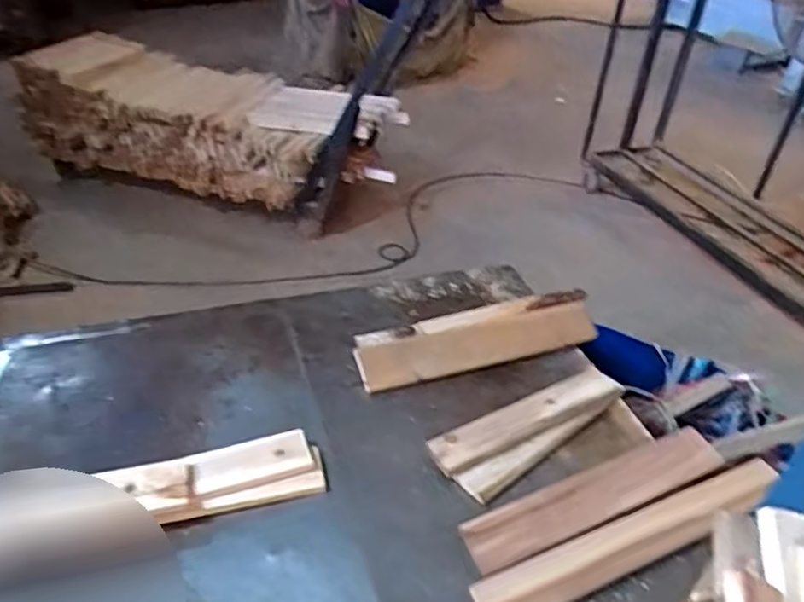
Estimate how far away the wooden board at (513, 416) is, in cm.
95.4
